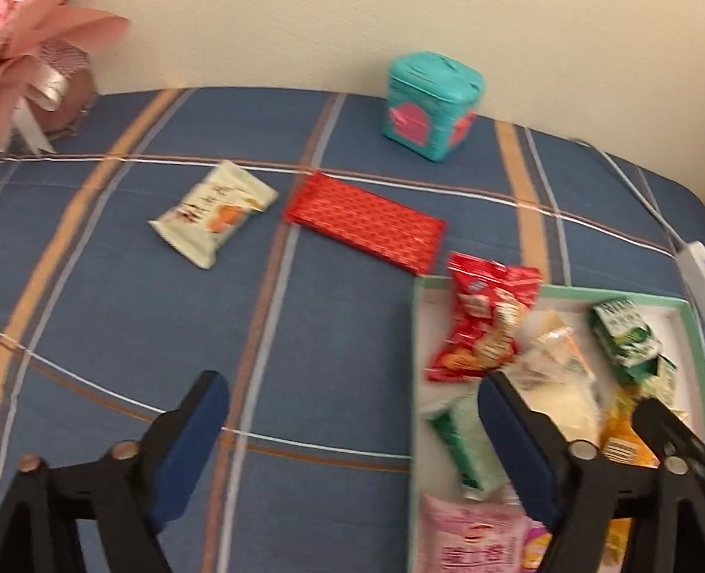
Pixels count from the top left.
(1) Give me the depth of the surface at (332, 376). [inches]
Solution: 9.0 inches
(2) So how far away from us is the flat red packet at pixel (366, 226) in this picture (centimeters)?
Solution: 27.8 centimeters
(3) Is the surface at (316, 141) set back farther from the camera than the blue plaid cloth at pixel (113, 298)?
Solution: yes
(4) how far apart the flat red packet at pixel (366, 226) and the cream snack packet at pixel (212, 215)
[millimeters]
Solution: 121 millimeters
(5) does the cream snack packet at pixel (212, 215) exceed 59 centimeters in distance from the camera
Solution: no
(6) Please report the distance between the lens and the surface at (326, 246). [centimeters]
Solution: 27.8 centimeters
